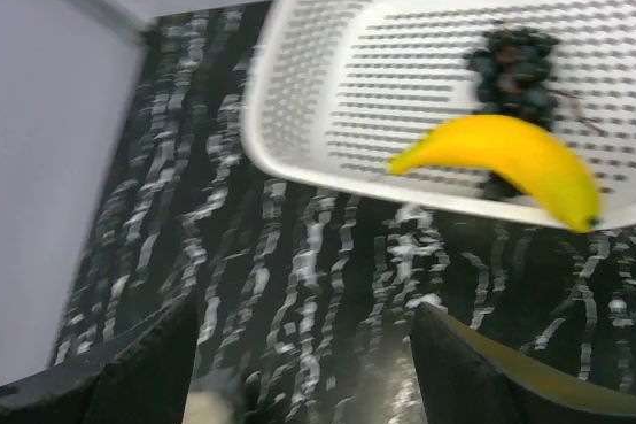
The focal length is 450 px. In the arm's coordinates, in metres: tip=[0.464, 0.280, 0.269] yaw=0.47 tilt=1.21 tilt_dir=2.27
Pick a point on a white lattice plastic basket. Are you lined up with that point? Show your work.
White lattice plastic basket: pixel (318, 109)
Spot straight below the gripper: (473, 349)
Error right in the picture ≈ -0.123 m
Error up in the picture ≈ 0.249 m
Picture right, in the arm's axes = (cos(yaw), sin(yaw)) = (cos(0.47), sin(0.47)) = (0.892, 0.453)
Picture up, in the arm's axes = (-sin(yaw), cos(yaw)) = (-0.453, 0.892)
Move = error right × picture right + error up × picture up = -0.123 × (0.892, 0.453) + 0.249 × (-0.453, 0.892) = (-0.223, 0.166) m
Goal = tip + move = (0.464, 0.280) + (-0.223, 0.166) = (0.241, 0.446) m
Distance to move = √((-0.223)² + 0.166²) = 0.278 m
Lined up (within 0.02 m)? 0.278 ≥ 0.02, so no
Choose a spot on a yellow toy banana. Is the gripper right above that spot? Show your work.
Yellow toy banana: pixel (504, 156)
Spot straight below the gripper: (473, 349)
Error right in the picture ≈ 0.051 m
Error up in the picture ≈ 0.116 m
Picture right, in the arm's axes = (cos(yaw), sin(yaw)) = (cos(0.47), sin(0.47)) = (0.892, 0.453)
Picture up, in the arm's axes = (-sin(yaw), cos(yaw)) = (-0.453, 0.892)
Move = error right × picture right + error up × picture up = 0.051 × (0.892, 0.453) + 0.116 × (-0.453, 0.892) = (-0.007, 0.127) m
Goal = tip + move = (0.464, 0.280) + (-0.007, 0.127) = (0.457, 0.407) m
Distance to move = √((-0.007)² + 0.127²) = 0.127 m
Lined up (within 0.02 m)? 0.127 ≥ 0.02, so no
